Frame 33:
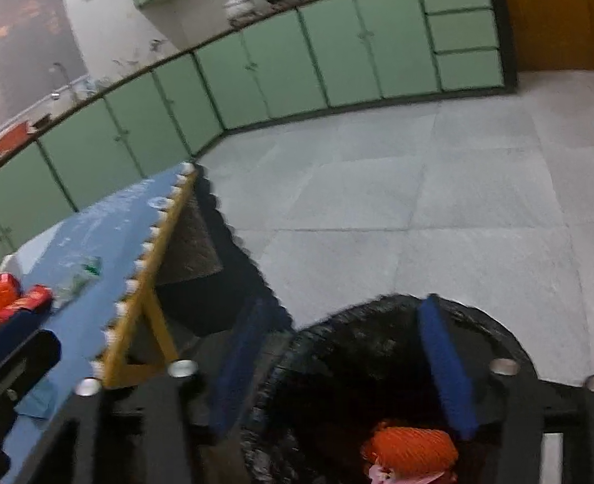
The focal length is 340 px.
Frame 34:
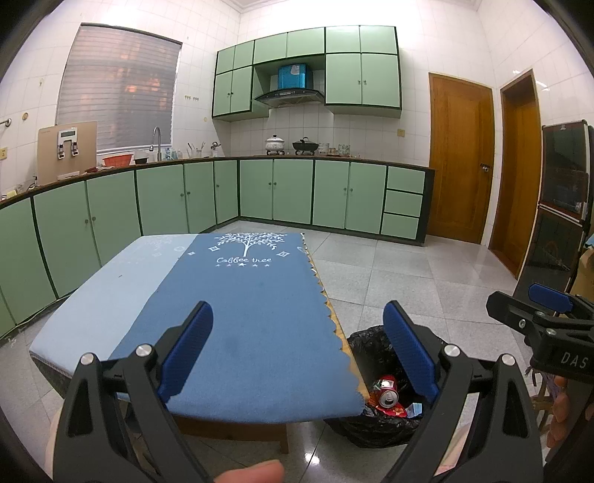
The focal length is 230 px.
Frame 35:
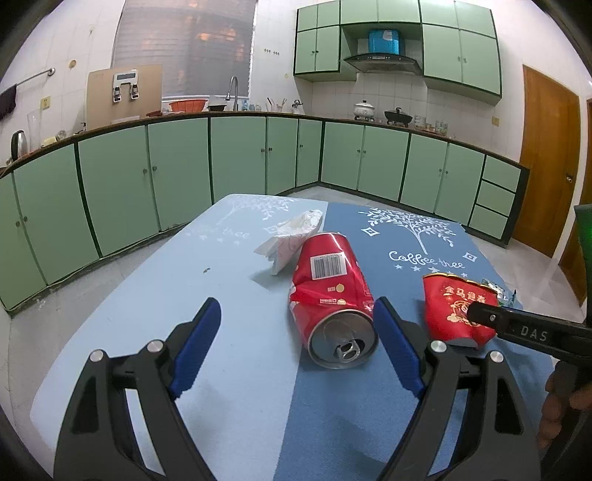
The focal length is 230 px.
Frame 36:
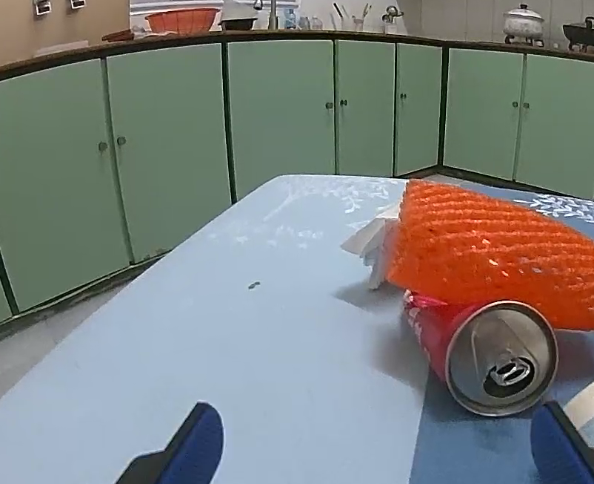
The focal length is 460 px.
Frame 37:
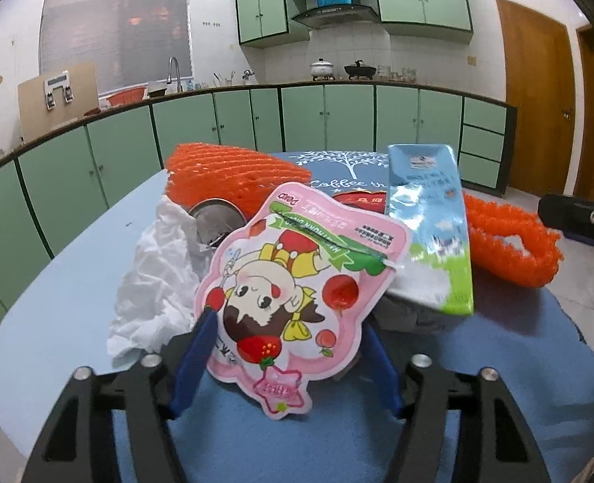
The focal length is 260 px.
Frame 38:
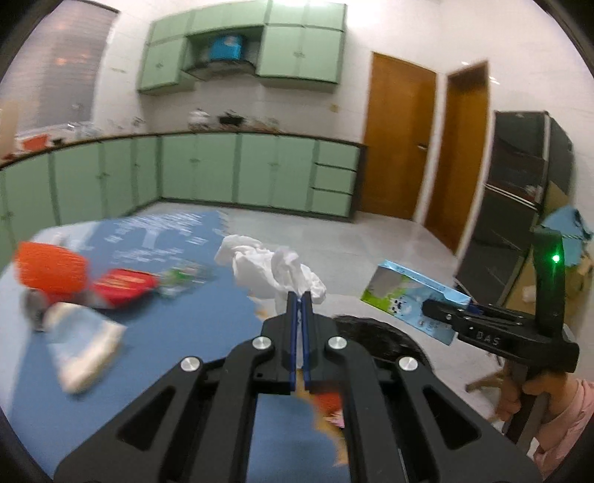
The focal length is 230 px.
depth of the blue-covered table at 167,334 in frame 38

approximately 19 cm

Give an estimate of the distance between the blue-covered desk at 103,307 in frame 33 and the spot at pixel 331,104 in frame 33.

approximately 206 cm

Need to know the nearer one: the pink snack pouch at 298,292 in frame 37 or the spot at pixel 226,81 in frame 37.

the pink snack pouch at 298,292 in frame 37

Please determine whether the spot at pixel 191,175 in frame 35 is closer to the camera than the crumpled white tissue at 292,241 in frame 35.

no

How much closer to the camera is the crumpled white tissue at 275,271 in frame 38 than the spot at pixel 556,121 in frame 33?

103 cm

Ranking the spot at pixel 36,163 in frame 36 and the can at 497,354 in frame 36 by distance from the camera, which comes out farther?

the spot at pixel 36,163 in frame 36

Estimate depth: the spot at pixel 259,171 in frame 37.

approximately 20 cm

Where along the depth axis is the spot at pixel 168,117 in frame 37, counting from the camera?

approximately 131 cm

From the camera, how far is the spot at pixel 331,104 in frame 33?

approximately 209 cm

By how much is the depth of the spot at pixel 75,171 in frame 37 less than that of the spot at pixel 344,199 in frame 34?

132 cm

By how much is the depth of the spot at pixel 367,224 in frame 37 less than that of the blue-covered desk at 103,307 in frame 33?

20 cm

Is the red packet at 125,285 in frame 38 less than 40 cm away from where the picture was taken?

yes

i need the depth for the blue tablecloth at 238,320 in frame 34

approximately 33 cm

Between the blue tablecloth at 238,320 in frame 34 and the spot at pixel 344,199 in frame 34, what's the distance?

approximately 206 cm

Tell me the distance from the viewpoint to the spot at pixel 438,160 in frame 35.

approximately 164 cm

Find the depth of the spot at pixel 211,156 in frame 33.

approximately 233 cm

